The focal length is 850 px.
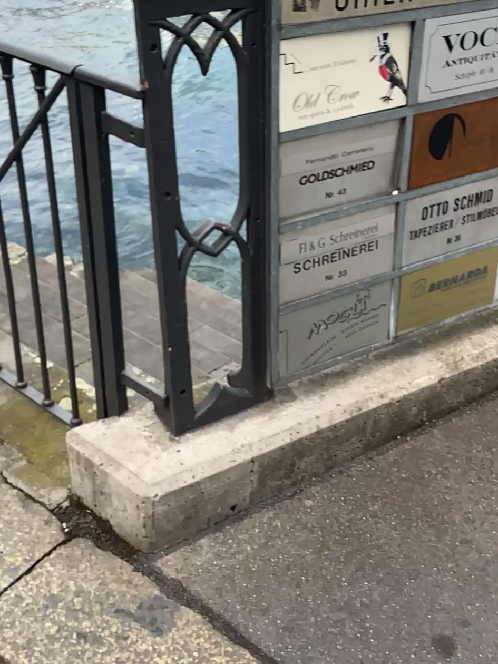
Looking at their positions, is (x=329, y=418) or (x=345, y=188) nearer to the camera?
(x=345, y=188)

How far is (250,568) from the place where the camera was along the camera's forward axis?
1.86 m

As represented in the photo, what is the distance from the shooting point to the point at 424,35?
1.67 metres

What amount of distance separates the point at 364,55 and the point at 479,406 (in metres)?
1.04

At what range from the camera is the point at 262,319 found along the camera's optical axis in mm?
1872

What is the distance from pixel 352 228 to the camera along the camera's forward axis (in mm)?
1854

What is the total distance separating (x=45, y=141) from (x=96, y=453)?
71 cm

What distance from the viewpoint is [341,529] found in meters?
1.94

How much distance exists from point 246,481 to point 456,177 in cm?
85

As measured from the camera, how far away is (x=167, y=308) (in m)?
1.79

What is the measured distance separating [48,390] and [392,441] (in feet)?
3.22

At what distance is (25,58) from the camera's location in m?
1.74

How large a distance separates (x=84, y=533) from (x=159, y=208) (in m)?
0.79

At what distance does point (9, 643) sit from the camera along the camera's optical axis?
178 cm

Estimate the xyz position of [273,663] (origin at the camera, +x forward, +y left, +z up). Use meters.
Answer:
(1.68, -0.05, -0.63)

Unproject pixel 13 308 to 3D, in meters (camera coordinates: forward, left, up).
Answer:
(2.52, 0.69, 0.07)

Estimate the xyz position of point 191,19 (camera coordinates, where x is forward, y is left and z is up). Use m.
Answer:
(1.47, 0.10, 0.55)

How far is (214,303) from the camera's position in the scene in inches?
159

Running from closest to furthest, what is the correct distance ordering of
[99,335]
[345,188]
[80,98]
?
[80,98] → [345,188] → [99,335]

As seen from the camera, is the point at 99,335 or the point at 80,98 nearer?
the point at 80,98

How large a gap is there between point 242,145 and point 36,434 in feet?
3.40

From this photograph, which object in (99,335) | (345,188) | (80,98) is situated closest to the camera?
(80,98)
